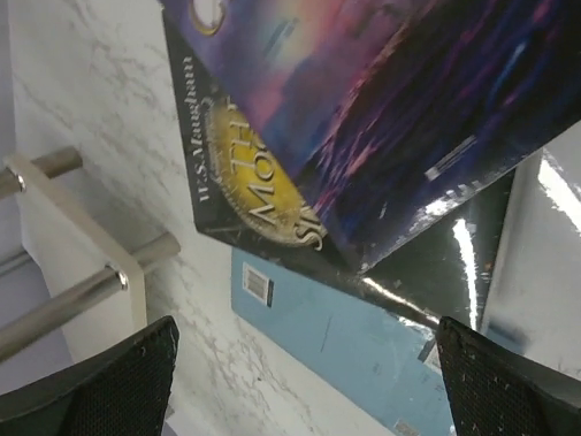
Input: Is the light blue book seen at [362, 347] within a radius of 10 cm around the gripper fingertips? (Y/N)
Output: N
